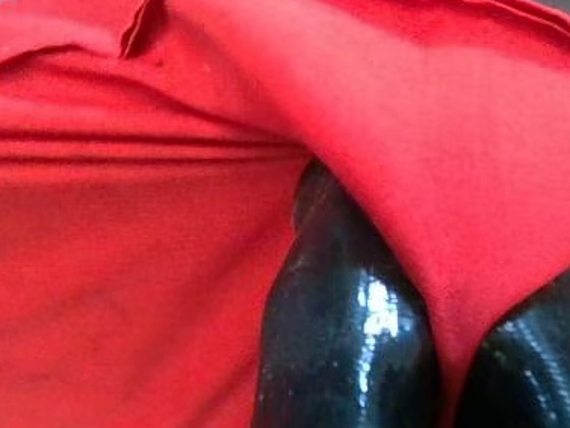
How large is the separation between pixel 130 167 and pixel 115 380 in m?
0.053

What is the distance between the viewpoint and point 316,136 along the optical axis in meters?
0.065

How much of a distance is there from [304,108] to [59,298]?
75 mm

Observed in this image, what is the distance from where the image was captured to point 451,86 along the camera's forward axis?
0.216 feet

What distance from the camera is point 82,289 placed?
118 mm

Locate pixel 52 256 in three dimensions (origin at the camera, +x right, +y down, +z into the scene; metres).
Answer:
(-0.042, 0.007, 0.113)

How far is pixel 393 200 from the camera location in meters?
0.058

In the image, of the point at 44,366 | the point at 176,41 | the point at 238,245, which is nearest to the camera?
the point at 176,41

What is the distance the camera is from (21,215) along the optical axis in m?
0.106

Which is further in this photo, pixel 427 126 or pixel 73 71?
pixel 73 71

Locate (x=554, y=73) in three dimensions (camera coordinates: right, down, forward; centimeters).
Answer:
(3.0, -1.6, 6.7)

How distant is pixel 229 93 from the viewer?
0.083m

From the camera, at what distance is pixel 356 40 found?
72 mm

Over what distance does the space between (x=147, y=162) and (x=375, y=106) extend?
4.8 centimetres

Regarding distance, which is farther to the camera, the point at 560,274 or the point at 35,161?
the point at 35,161

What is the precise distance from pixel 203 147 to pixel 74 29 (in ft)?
0.090

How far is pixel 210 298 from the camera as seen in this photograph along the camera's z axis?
117mm

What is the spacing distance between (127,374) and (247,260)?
40 millimetres

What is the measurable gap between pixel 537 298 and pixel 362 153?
0.068ft

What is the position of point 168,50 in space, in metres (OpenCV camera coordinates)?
(-0.017, -0.024, 0.089)

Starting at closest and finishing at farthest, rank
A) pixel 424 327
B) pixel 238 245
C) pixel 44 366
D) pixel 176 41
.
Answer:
1. pixel 424 327
2. pixel 176 41
3. pixel 238 245
4. pixel 44 366

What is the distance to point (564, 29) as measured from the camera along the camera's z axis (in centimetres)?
7.0

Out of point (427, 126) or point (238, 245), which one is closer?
point (427, 126)
